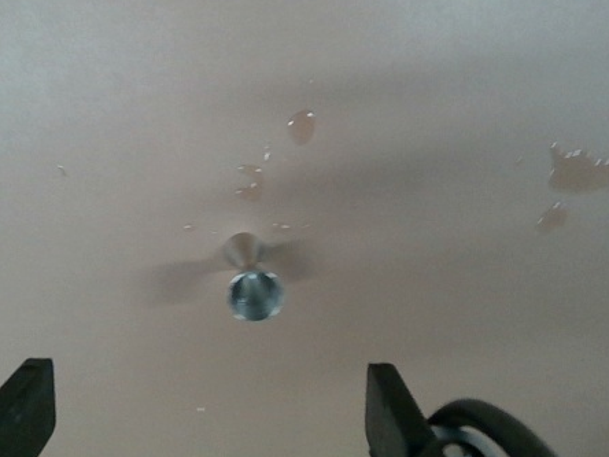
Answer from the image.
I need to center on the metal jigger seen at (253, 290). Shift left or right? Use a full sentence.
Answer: With respect to the fingers, the metal jigger seen at (253, 290) is located on the right.
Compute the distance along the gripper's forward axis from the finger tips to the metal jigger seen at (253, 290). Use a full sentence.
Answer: Measured along the approach axis, the fingertips are short of the metal jigger seen at (253, 290) by 11.9 inches.
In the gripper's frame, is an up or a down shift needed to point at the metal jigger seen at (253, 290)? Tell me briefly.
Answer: The gripper should go down.
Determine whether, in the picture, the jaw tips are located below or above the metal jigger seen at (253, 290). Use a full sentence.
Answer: The jaw tips appear below the metal jigger seen at (253, 290) in the picture.
